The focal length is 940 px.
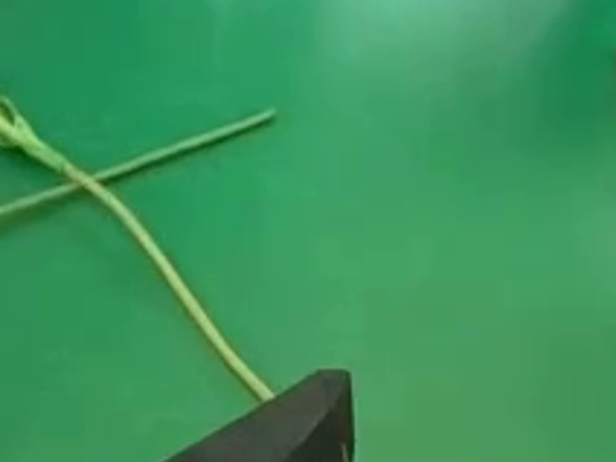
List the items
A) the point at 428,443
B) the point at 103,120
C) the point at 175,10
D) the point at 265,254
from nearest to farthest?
the point at 428,443 → the point at 265,254 → the point at 103,120 → the point at 175,10

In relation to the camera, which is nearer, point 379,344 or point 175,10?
point 379,344

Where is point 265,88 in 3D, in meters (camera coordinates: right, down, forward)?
(-0.019, -0.073, 0.499)

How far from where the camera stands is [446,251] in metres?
0.418

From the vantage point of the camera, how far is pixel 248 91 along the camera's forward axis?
1.638 feet

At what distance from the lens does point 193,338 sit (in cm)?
39.3

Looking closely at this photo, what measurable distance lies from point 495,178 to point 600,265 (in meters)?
0.070

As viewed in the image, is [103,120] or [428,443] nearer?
[428,443]

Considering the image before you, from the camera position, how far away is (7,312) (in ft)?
1.335

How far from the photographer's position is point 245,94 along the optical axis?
0.498m

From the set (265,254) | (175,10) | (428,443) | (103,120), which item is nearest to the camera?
(428,443)

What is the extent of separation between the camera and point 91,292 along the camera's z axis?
412mm

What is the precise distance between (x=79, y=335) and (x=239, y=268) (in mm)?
70

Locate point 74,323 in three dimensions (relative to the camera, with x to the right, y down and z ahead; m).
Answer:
(-0.092, 0.038, 0.402)

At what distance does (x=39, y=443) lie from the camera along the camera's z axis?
0.364 m

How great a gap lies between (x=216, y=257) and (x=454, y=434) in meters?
0.133

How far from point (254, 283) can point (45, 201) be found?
107mm

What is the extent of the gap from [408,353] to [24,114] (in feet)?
0.768

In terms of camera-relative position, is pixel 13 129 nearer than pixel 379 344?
No

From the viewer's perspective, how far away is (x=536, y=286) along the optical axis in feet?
1.320

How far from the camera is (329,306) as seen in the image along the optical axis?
15.79 inches

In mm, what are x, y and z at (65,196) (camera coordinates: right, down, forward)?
(-107, -15, 451)

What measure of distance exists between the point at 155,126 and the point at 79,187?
52mm
